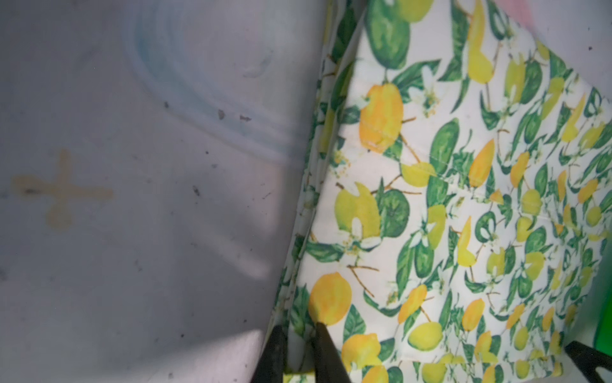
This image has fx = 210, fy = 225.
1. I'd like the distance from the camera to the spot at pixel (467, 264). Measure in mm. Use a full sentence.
Seen from the camera, the spot at pixel (467, 264) lies at a depth of 145 mm.
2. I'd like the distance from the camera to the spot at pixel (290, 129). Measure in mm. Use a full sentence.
Seen from the camera, the spot at pixel (290, 129) lies at a depth of 92 mm.
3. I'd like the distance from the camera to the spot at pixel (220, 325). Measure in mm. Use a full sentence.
Seen from the camera, the spot at pixel (220, 325) lies at a depth of 94 mm.
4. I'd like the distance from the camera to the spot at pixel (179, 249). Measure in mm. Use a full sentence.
Seen from the camera, the spot at pixel (179, 249) lies at a depth of 83 mm.
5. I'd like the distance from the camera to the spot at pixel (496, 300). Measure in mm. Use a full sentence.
Seen from the camera, the spot at pixel (496, 300) lies at a depth of 169 mm.
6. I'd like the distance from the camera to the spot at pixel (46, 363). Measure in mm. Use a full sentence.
Seen from the camera, the spot at pixel (46, 363) lies at a depth of 72 mm.
